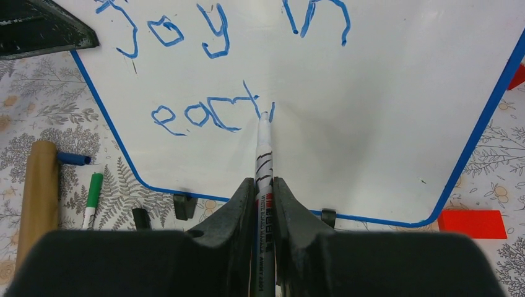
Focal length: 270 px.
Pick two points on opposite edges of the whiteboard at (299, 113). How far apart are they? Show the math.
Actual size ≈ 29.8 cm
Edges: (103, 113), (491, 113)
Size in the image = 491 - 103 = 388 px
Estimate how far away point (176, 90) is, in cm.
20.8
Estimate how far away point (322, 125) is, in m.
0.199
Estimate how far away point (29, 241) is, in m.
0.287
